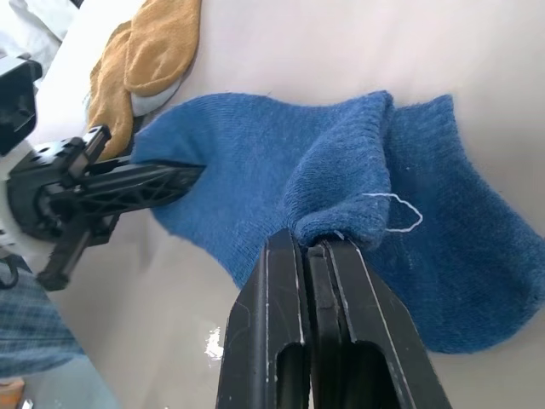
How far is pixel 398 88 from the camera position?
5.99 inches

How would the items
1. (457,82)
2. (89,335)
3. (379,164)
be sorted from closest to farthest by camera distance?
(379,164), (457,82), (89,335)

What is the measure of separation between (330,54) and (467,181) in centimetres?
10.8

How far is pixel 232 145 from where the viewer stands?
0.17m

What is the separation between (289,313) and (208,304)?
13.6 cm

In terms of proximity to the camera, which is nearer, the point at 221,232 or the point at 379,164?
the point at 379,164

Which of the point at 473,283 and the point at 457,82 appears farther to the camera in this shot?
the point at 457,82

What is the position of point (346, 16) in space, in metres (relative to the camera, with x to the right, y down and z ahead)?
(0.044, -0.106, 0.187)

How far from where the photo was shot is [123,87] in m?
0.29

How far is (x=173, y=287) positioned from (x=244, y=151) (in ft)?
0.34

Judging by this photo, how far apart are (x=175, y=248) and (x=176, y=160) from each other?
0.197 feet

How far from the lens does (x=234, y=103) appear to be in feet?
0.54

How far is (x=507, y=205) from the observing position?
0.11 metres

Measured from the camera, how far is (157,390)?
190 millimetres

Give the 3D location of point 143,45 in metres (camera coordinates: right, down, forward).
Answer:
(-0.109, -0.138, 0.287)

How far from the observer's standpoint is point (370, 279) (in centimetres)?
6.7

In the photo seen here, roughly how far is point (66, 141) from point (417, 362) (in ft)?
0.70

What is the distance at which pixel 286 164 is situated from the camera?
0.15m

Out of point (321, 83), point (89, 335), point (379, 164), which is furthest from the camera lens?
point (89, 335)

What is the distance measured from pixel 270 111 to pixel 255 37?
0.11 meters

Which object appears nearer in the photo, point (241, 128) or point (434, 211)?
point (434, 211)

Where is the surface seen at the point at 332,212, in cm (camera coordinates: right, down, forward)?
(1.7, 0.2, 8.8)

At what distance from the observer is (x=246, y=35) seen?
0.24 metres
